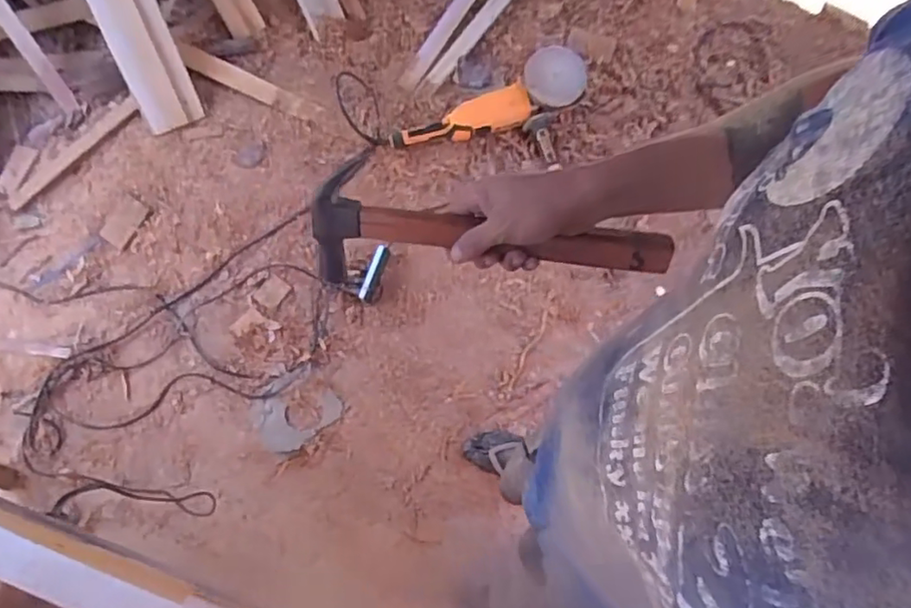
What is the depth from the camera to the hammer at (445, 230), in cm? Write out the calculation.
Opposite edges: (317, 253), (674, 241)
True size across the line of sight ≈ 31.4 cm
Apparent size = √((674 - 317)² + (253 - 241)²) = 357 px
Focal length ≈ 610 px
Depth = focal length × true size / apparent size = 610 × 31.4 / 357 = 53.7 cm
